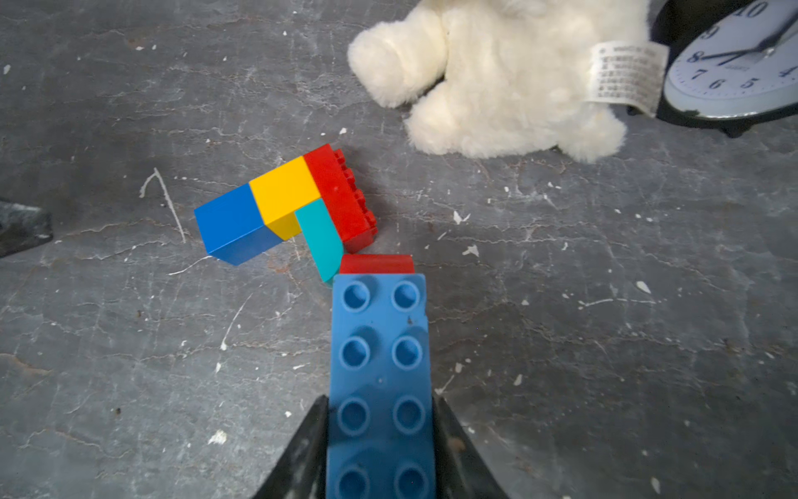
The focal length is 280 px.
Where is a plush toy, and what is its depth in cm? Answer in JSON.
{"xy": [508, 50], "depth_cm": 13.5}
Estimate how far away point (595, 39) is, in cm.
11.7
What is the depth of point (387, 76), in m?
0.173
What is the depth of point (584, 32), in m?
0.116
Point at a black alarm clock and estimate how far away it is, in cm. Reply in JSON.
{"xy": [716, 73], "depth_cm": 17.6}
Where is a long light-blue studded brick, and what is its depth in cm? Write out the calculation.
Pixel: (380, 453)
Opposite edges: (330, 386), (431, 386)
Size in pixels = 431 - 330 = 101 px
True size ~ 3.0 cm
Distance = focal length * true size / size in pixels = 280 * 3.0 / 101 = 8.3 cm
